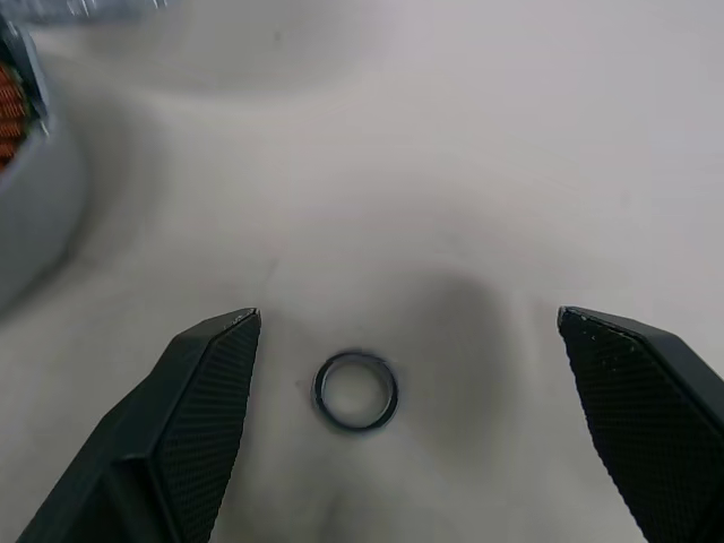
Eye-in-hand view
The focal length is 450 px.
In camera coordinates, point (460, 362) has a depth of 4 inches.
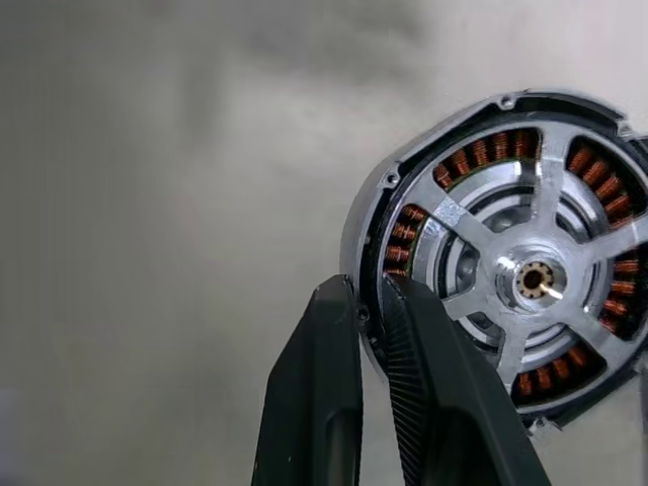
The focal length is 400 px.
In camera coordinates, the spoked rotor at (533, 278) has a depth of 4 inches.
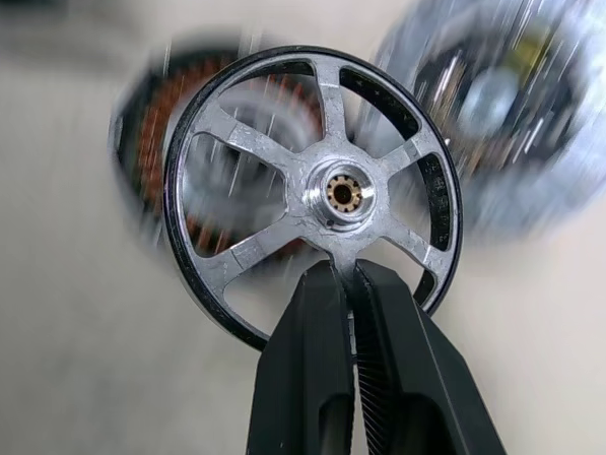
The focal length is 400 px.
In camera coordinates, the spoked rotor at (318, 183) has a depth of 4 inches.
